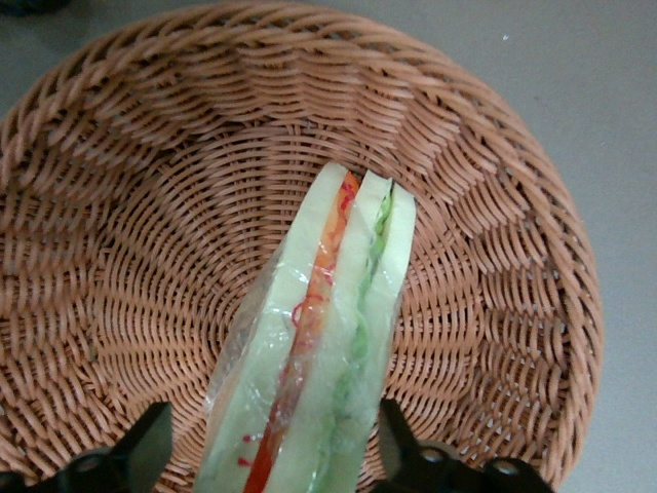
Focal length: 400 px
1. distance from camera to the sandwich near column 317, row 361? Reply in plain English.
The distance from the camera to the sandwich near column 317, row 361 is 12.9 centimetres.
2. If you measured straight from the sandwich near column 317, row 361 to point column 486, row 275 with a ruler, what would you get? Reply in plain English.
The vector from the sandwich near column 317, row 361 to point column 486, row 275 has a length of 11.0 centimetres.
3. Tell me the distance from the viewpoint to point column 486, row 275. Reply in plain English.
The camera sees point column 486, row 275 at a depth of 19.9 centimetres.
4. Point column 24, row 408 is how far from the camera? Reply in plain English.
Point column 24, row 408 is at a depth of 20.0 centimetres.
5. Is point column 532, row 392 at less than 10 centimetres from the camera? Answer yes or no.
No
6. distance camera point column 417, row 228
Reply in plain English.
The depth of point column 417, row 228 is 19.6 centimetres.
